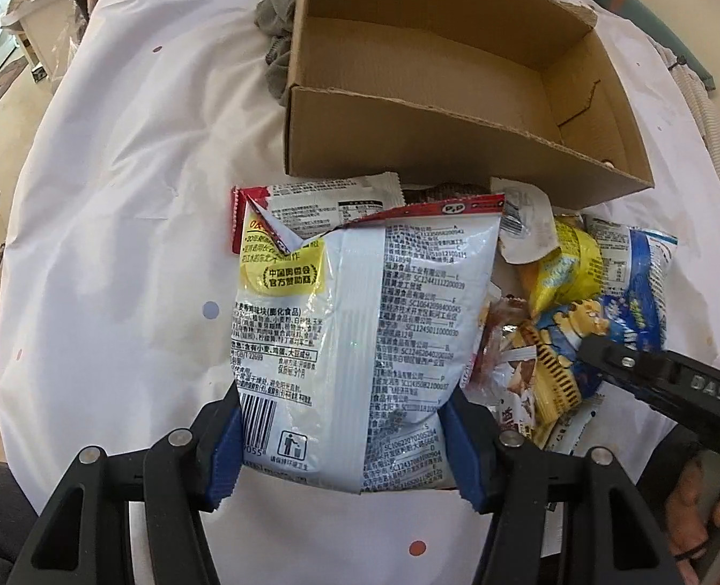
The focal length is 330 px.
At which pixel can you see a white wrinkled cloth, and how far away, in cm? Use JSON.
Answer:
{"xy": [155, 123], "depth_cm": 20.1}

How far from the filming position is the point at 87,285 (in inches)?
6.19

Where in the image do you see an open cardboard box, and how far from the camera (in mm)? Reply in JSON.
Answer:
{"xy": [450, 159], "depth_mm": 178}

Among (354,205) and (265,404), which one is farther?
(354,205)

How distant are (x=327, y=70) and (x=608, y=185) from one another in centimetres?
23.6

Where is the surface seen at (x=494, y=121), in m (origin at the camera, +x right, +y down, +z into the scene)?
(0.122, -0.153, 0.251)

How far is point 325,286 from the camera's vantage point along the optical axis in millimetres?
89

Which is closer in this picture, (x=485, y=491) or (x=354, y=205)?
(x=485, y=491)

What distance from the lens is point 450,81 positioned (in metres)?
0.244

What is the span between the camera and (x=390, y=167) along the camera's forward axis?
194 mm

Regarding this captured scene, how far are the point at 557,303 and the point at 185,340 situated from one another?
0.226m

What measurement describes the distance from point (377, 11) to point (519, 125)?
169mm

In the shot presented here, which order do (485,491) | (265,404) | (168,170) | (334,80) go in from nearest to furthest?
1. (485,491)
2. (265,404)
3. (168,170)
4. (334,80)

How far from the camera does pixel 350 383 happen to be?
0.084m

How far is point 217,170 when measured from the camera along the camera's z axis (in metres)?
0.197

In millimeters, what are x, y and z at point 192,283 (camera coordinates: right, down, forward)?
(-97, -5, 174)

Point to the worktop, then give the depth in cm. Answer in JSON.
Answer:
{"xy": [127, 202], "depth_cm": 17.6}

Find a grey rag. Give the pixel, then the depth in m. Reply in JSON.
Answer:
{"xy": [278, 15], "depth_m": 0.226}

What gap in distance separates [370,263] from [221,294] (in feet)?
0.391

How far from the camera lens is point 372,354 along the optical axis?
0.085m

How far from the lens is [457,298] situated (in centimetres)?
9.2
